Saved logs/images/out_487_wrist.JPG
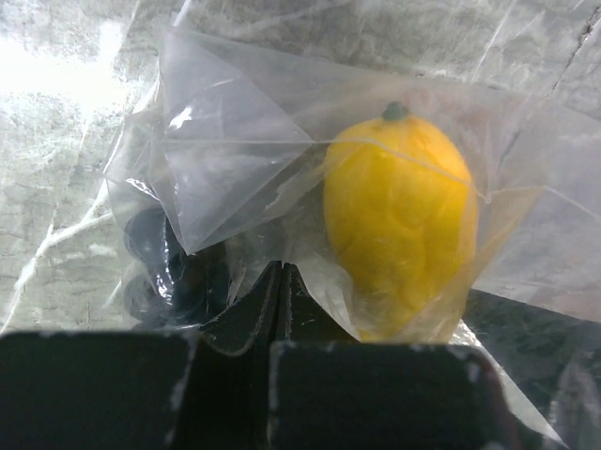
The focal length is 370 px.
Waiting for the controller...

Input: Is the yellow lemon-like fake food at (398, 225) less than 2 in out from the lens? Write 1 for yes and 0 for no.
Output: 0
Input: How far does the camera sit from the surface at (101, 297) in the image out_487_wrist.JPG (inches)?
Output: 5.8 in
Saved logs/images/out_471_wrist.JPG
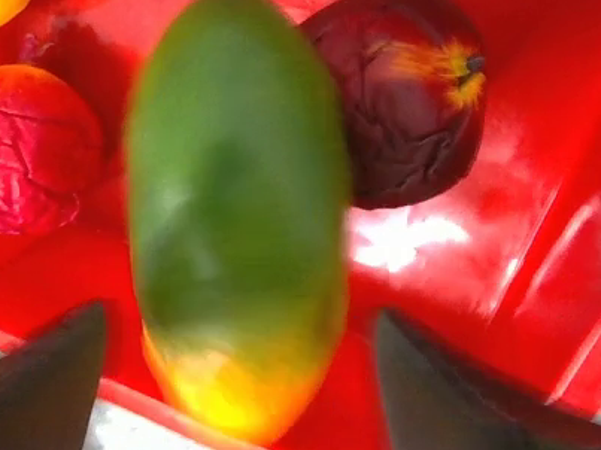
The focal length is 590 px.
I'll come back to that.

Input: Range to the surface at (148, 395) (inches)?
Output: 8.1 in
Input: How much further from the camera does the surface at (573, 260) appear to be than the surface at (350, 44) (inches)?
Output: 1.5 in
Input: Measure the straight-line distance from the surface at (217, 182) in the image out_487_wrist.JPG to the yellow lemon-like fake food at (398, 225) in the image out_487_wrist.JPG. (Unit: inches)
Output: 2.4 in
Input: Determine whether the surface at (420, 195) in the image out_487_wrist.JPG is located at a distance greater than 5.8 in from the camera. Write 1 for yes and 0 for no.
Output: 0
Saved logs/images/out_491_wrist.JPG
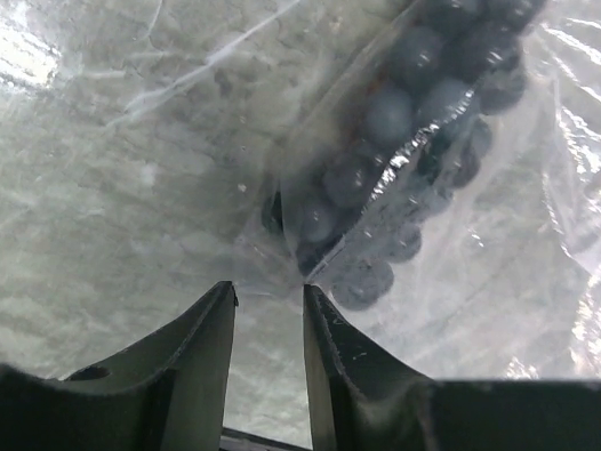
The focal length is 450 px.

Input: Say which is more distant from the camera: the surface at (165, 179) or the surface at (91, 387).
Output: The surface at (165, 179)
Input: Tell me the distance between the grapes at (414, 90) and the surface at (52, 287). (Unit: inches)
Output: 5.8 in
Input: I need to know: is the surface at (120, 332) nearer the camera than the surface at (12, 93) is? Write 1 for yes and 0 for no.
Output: 0
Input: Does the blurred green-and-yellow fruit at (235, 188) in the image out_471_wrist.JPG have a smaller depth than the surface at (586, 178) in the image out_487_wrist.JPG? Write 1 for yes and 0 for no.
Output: 1
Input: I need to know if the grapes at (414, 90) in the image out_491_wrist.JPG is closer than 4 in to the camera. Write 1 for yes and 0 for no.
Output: 0
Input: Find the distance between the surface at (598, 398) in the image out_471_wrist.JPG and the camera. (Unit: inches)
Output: 6.2 in
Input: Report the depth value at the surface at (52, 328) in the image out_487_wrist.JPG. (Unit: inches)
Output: 6.0 in
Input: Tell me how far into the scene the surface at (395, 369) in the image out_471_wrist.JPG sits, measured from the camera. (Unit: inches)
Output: 4.9 in
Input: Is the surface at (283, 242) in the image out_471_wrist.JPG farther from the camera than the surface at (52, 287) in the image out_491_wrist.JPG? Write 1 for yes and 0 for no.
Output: 0
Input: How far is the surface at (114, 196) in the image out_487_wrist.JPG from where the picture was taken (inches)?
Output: 4.8 in
